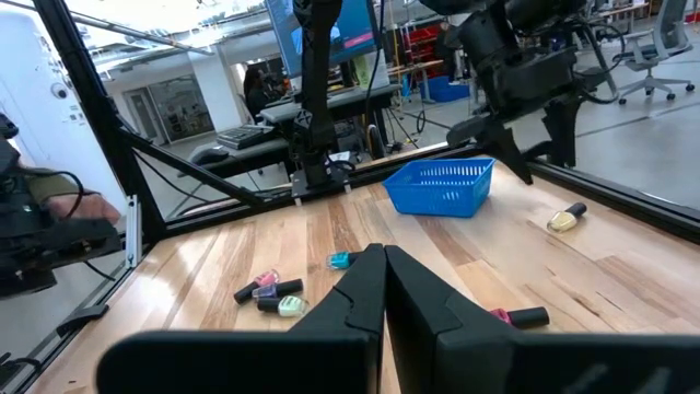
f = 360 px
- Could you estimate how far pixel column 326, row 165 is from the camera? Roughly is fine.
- It's roughly 75cm from the lens.
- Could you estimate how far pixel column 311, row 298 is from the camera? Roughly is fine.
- It's roughly 43cm from the lens.
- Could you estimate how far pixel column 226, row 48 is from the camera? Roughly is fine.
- It's roughly 456cm from the lens.
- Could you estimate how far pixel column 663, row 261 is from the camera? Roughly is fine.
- It's roughly 34cm from the lens.
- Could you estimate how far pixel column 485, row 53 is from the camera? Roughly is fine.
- It's roughly 42cm from the lens.
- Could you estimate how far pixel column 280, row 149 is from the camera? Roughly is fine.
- It's roughly 113cm from the lens.
